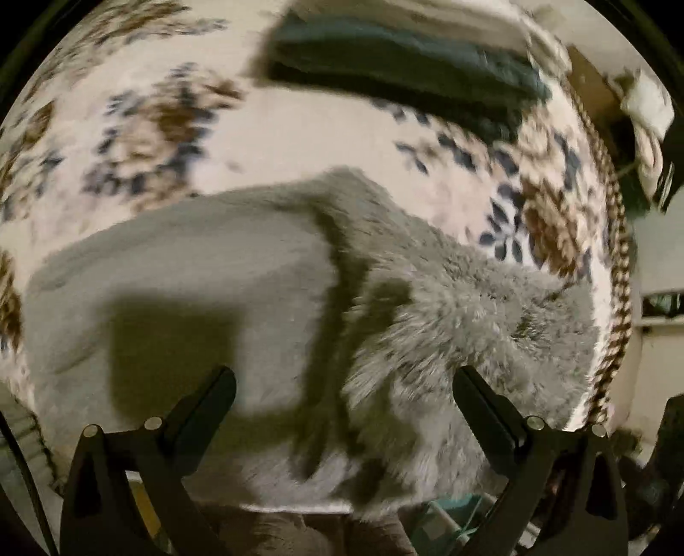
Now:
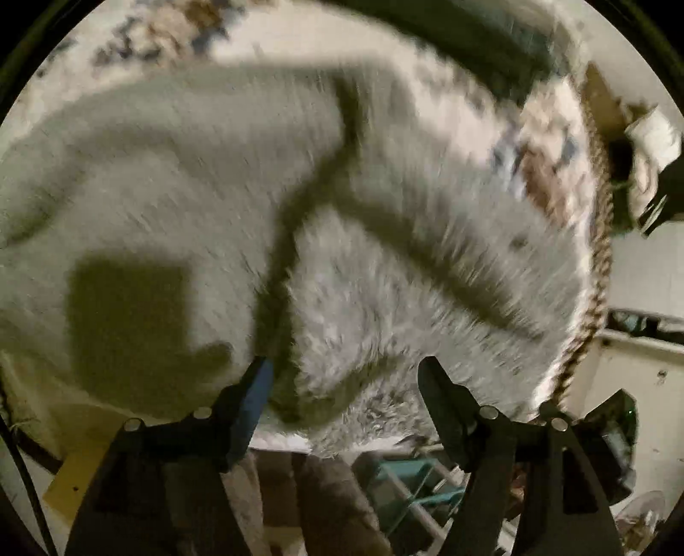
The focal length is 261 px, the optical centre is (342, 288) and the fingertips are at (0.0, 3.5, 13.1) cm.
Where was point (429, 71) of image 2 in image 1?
[412, 139]
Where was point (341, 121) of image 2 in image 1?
[327, 241]
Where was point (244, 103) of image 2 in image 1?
[233, 239]
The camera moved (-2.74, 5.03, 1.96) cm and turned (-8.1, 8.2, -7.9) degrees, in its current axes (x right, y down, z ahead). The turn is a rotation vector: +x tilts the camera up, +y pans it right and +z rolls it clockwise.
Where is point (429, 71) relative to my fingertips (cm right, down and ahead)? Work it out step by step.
Same point in image 1: (412, 139)
Lens distortion: too large to triangulate
Depth by eye ≈ 17.0 cm
Right of the camera ≈ 8.1 cm
Down from the camera ≈ -20.3 cm
From the fingertips = (right, down, depth) - fingertips = (8.1, -20.3, 17.0) - (0.0, 3.5, 13.1) = (8.1, -23.8, 3.9) cm
If I closed now, would that point be between the fingertips? no
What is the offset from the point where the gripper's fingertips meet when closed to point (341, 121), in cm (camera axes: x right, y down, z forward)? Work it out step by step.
Same point in image 1: (327, 241)
Lens distortion: too large to triangulate
Depth by eye ≈ 14.8 cm
Right of the camera ≈ -0.1 cm
Down from the camera ≈ -11.1 cm
From the fingertips = (right, down, depth) - fingertips = (-0.1, -11.1, 14.8) - (0.0, 3.5, 13.1) = (-0.1, -14.6, 1.7) cm
If I closed now, would that point be between the fingertips? no
